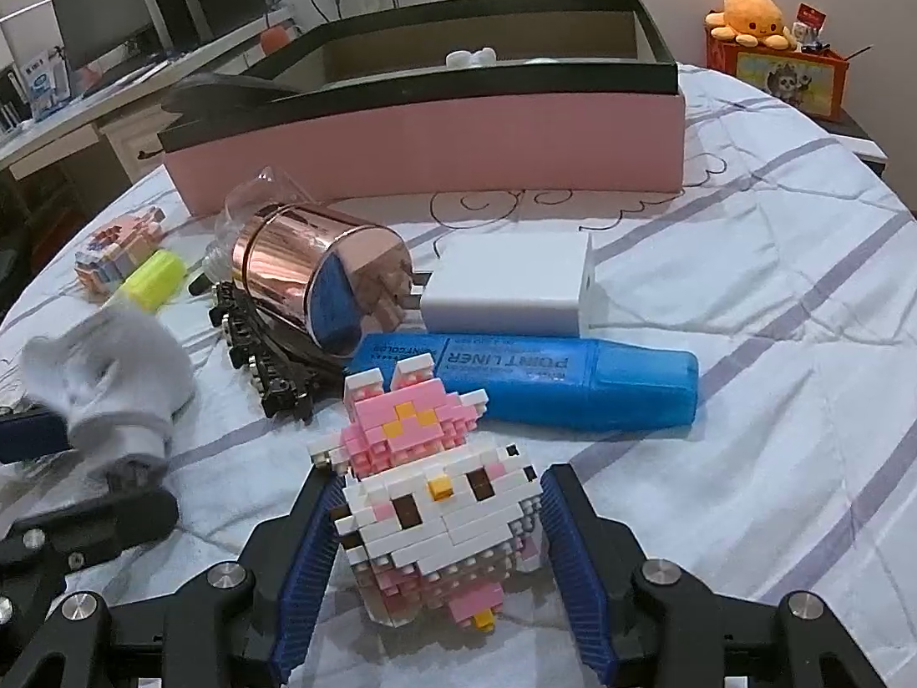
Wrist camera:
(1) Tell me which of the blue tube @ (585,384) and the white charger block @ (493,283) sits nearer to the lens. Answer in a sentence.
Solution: Of the blue tube @ (585,384) and the white charger block @ (493,283), the shallower in depth is the blue tube.
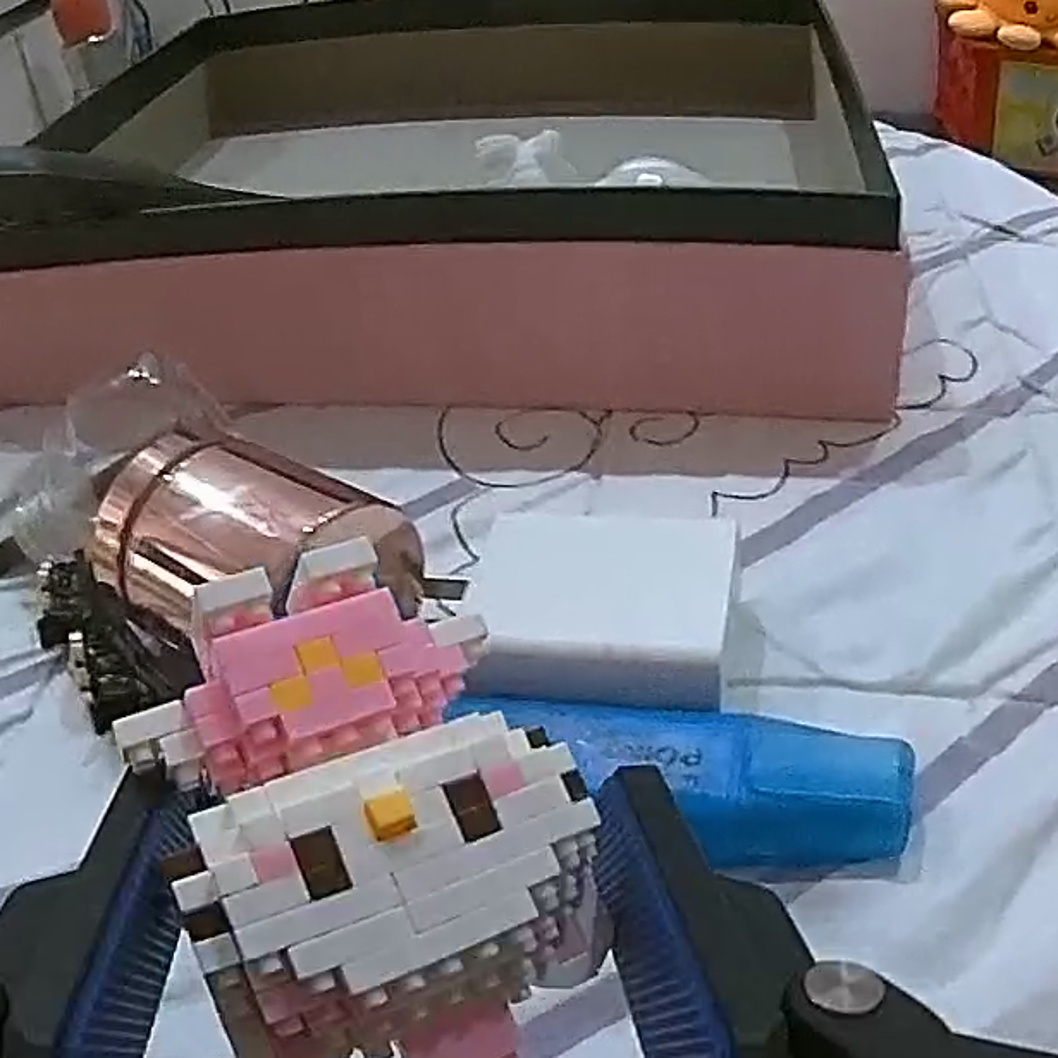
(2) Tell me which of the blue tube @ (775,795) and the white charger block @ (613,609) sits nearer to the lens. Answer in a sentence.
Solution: Of the blue tube @ (775,795) and the white charger block @ (613,609), the shallower in depth is the blue tube.
